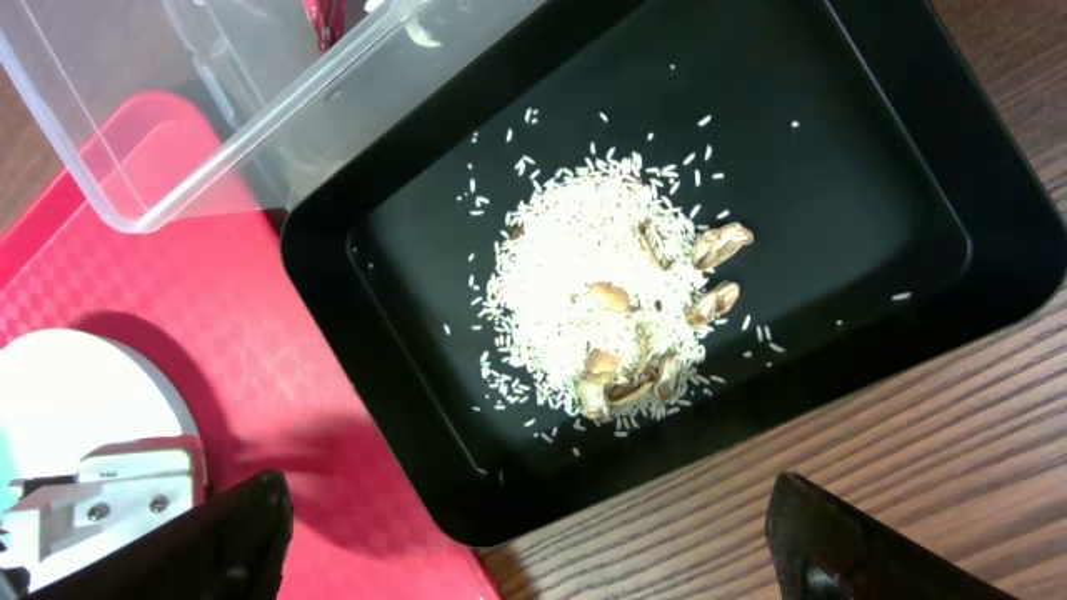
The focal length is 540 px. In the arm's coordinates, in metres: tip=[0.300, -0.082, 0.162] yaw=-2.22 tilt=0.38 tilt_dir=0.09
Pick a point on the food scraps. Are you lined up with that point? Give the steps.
Food scraps: pixel (609, 300)
Where the gripper would land: (621, 325)
Offset right in the image ≈ -0.006 m
Offset up in the image ≈ 0.011 m
Image right, in the arm's axes = (cos(yaw), sin(yaw)) = (cos(-2.22), sin(-2.22)) = (-0.605, -0.797)
Image up, in the arm's axes = (-sin(yaw), cos(yaw)) = (0.797, -0.605)
Move = offset right × image right + offset up × image up = -0.006 × (-0.605, -0.797) + 0.011 × (0.797, -0.605) = (0.012, -0.002) m
Target = tip + move = (0.300, -0.082) + (0.012, -0.002) = (0.312, -0.084) m
Length of the move = √(0.012² + (-0.002)²) = 0.012 m
Lined up (within 0.02 m)? 0.012 < 0.02, so yes
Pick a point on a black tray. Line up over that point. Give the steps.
Black tray: pixel (867, 150)
Where the gripper would land: (621, 325)
Offset right in the image ≈ 0.096 m
Offset up in the image ≈ 0.077 m
Image right, in the arm's axes = (cos(yaw), sin(yaw)) = (cos(-2.22), sin(-2.22)) = (-0.605, -0.797)
Image up, in the arm's axes = (-sin(yaw), cos(yaw)) = (0.797, -0.605)
Move = offset right × image right + offset up × image up = 0.096 × (-0.605, -0.797) + 0.077 × (0.797, -0.605) = (0.003, -0.123) m
Target = tip + move = (0.300, -0.082) + (0.003, -0.123) = (0.303, -0.205) m
Length of the move = √(0.003² + (-0.123)²) = 0.123 m
Lined up to begin with (within 0.02 m)? 0.123 ≥ 0.02, so no
